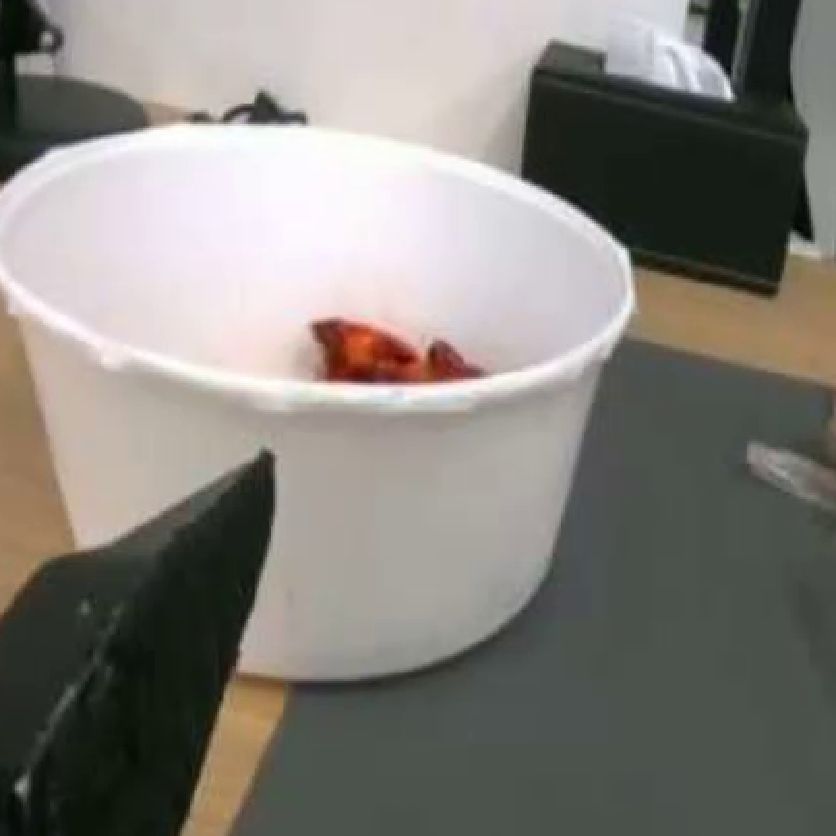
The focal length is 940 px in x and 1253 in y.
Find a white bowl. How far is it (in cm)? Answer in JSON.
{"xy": [165, 262], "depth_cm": 39.8}
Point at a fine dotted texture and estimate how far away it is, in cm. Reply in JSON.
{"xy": [668, 817], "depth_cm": 29.8}
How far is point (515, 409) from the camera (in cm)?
28.6
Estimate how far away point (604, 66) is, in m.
0.72
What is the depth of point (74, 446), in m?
0.29
